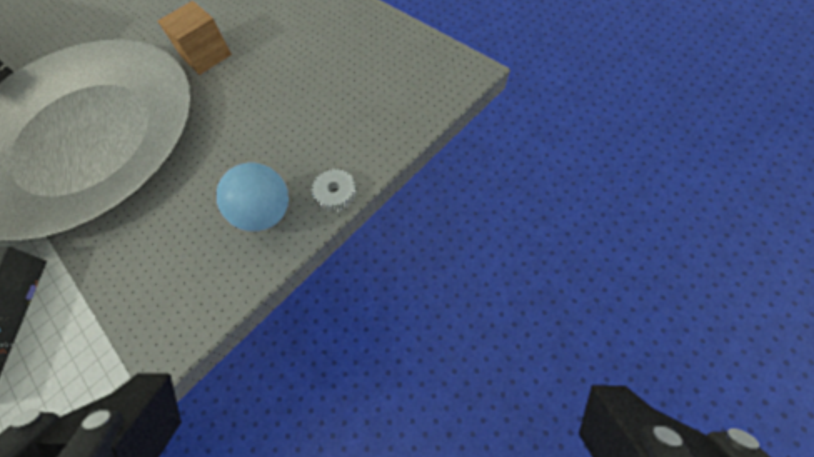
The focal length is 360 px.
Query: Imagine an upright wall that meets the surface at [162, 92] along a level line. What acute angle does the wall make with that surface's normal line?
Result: 17°.
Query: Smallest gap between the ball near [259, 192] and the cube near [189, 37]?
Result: 181 mm.
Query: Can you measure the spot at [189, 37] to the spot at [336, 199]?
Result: 246 mm.
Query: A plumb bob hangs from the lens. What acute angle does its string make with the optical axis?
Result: 26°.
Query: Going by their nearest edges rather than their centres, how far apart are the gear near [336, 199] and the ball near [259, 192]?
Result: 21 mm.
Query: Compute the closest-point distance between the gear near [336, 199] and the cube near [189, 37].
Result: 213 mm.
